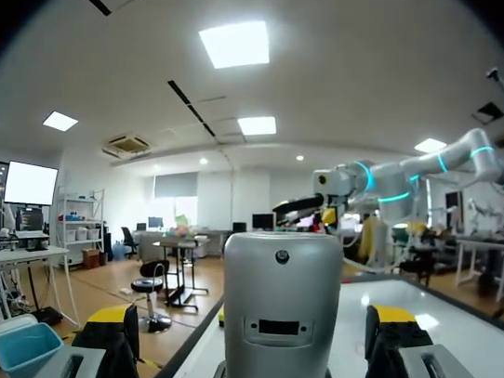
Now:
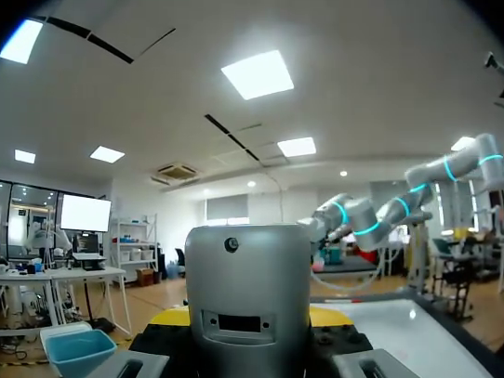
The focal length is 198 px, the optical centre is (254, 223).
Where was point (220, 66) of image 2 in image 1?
[199, 29]
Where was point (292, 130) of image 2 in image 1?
[257, 108]
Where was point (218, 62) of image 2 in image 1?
[197, 24]
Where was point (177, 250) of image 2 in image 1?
[122, 228]
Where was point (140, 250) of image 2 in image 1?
[86, 229]
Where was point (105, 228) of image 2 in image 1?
[49, 202]
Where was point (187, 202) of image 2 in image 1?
[135, 178]
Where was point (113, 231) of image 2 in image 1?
[60, 208]
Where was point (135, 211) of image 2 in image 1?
[82, 185]
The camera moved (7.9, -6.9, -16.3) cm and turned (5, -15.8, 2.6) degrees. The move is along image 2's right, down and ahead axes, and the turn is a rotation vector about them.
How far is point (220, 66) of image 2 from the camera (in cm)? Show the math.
In image 1: (199, 29)
Lens distortion: too large to triangulate
Depth by eye ≈ 143.7 cm
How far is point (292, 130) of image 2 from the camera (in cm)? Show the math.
In image 1: (257, 108)
Lens distortion: too large to triangulate
Depth by eye ≈ 274.4 cm
